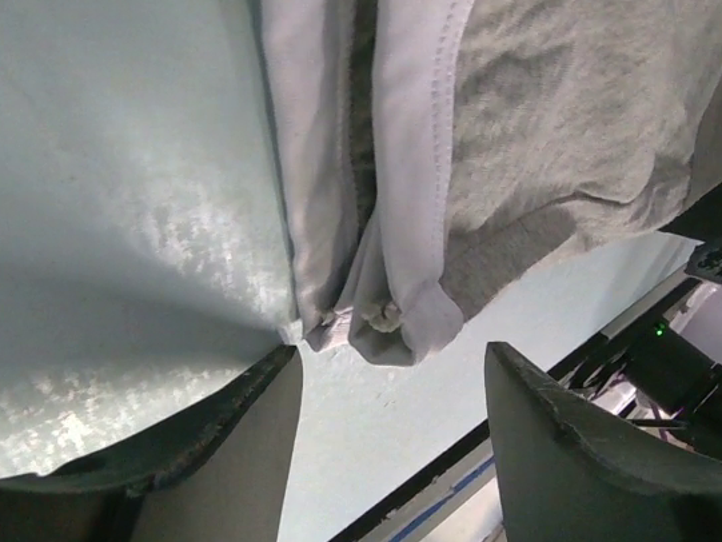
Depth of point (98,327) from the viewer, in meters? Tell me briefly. In camera coordinates, point (98,327) has a depth of 0.104 meters.
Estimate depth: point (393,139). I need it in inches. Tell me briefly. Relative to the camera, point (393,139) sits at a depth of 4.0 inches.
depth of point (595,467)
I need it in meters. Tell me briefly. Point (595,467) is at a depth of 0.067 meters.
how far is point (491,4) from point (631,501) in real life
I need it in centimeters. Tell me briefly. From point (631,501) to point (491,4) it is 8.5 centimeters.
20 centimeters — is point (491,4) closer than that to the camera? Yep.
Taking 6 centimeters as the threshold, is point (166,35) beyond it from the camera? Yep.
